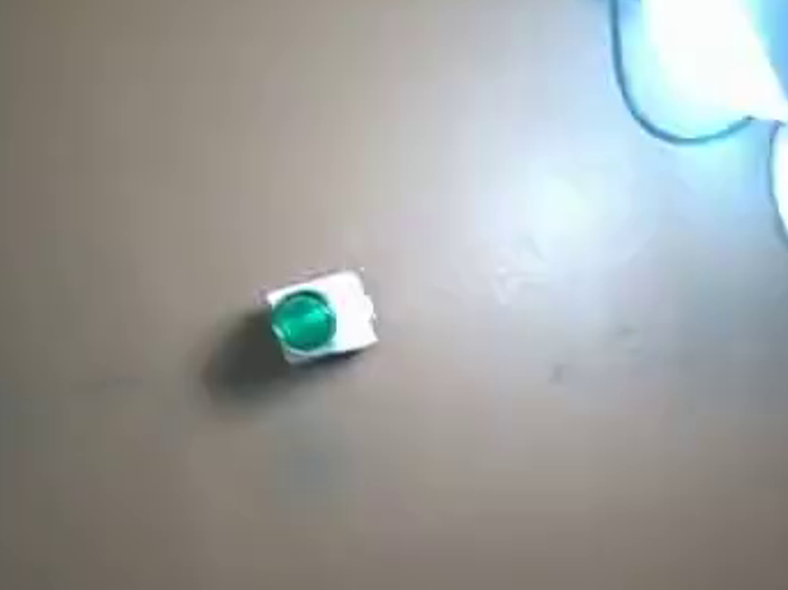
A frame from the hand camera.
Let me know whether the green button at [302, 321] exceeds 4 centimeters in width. No
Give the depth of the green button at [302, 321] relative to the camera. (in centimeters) About 33.2 centimeters
